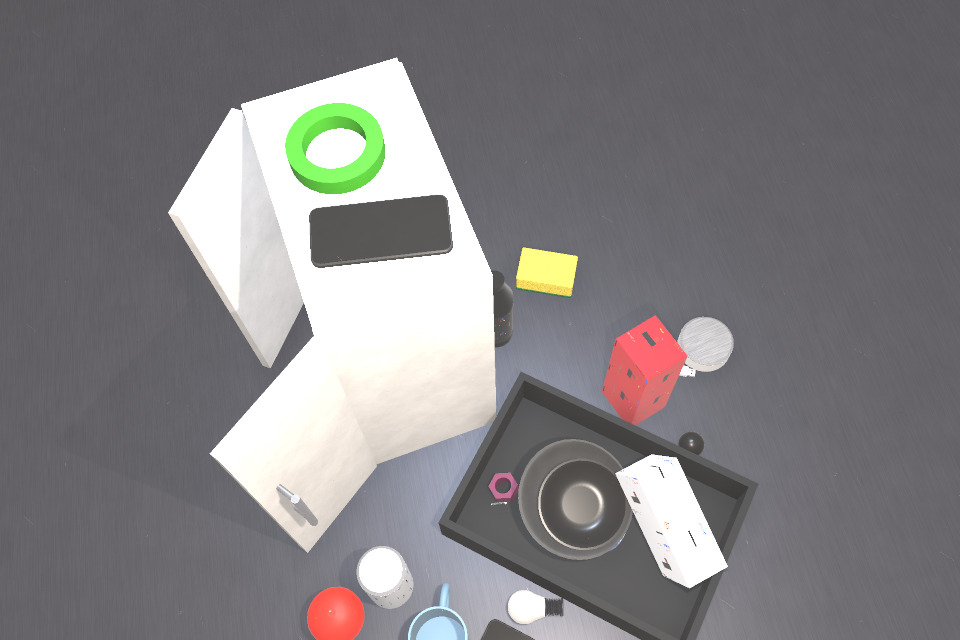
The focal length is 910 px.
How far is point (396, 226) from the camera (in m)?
1.03
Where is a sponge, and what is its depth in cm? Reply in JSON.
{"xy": [546, 272], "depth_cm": 149.3}
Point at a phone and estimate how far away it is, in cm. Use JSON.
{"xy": [380, 231], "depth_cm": 103.1}
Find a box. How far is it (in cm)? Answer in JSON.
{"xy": [643, 371], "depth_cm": 123.7}
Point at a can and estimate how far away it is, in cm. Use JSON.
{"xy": [706, 343], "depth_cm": 143.6}
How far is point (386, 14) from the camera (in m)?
1.80
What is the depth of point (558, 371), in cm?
146.0
